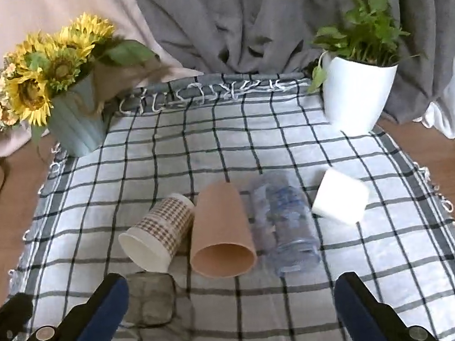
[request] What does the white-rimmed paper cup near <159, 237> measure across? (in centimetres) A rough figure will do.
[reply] ~6 centimetres
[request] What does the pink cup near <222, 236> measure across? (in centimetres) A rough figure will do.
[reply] ~7 centimetres
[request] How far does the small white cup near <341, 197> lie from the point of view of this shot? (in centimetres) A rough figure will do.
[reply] ~33 centimetres
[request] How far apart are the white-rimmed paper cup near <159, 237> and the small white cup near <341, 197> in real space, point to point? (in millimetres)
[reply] ~225 millimetres
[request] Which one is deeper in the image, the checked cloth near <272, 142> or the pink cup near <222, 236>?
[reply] The checked cloth
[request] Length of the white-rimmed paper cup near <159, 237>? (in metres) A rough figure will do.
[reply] ~0.10 metres
